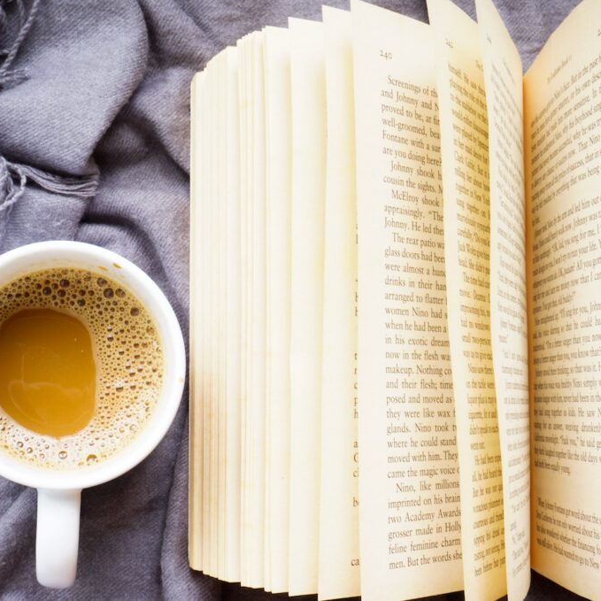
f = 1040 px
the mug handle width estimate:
0.5 inches
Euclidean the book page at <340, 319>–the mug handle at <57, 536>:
4.7 inches
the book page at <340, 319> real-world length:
7.6 inches
